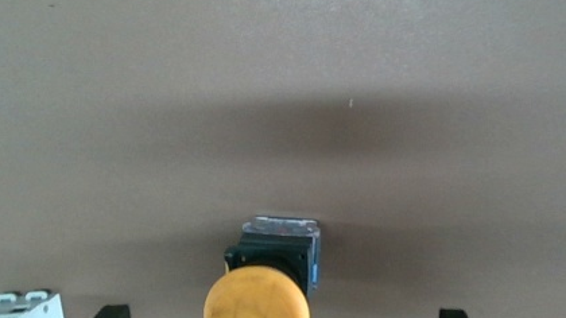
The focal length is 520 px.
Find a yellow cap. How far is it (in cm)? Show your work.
Position in the image: (256, 309)
Endpoints: (204, 316), (309, 316)
Size in the image = 309 - 204 = 105 px
Physical size ≈ 3.9 cm
Distance = focal length × physical size / size in the image = 520 × 3.9 / 105 = 19.3 cm
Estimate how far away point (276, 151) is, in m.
0.258
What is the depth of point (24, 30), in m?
0.256
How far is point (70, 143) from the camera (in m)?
0.263
